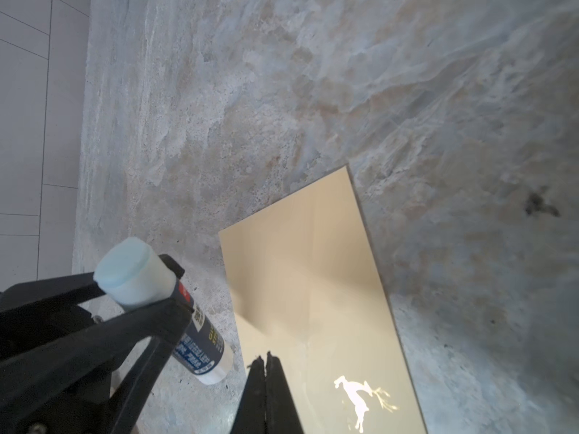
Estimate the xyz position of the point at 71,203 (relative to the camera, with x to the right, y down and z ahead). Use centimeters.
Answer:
(-46.4, -2.9, 47.5)

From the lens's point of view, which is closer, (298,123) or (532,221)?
(532,221)

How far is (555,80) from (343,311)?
11.9 centimetres

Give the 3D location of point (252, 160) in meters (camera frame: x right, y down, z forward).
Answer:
(-0.029, -0.038, 0.181)

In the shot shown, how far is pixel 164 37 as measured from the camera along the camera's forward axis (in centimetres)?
26.1

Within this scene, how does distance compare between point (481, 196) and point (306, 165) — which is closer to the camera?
point (481, 196)

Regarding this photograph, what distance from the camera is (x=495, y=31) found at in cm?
11.1

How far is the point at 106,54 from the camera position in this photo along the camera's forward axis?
358 millimetres

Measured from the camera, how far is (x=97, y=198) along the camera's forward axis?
1.205ft

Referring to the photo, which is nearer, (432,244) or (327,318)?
(432,244)

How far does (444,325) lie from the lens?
0.111 metres

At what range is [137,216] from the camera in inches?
11.13

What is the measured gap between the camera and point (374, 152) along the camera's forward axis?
0.435 ft

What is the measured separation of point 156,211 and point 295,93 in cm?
19.0

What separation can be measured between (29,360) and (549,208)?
189mm

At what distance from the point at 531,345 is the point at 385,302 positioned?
5.0 cm

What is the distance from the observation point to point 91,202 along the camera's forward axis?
38.4 cm
